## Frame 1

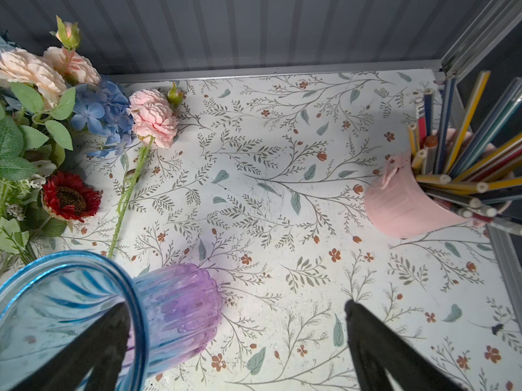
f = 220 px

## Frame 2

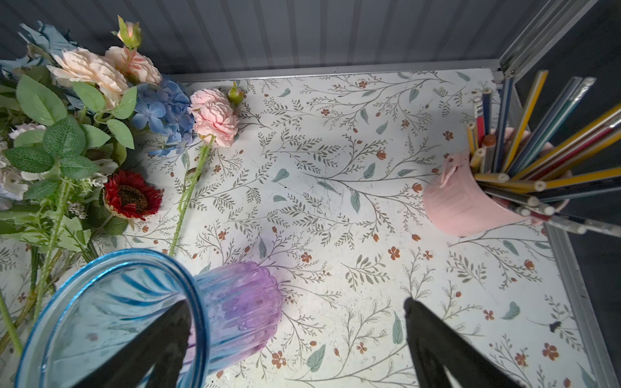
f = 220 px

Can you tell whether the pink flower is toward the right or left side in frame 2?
Left.

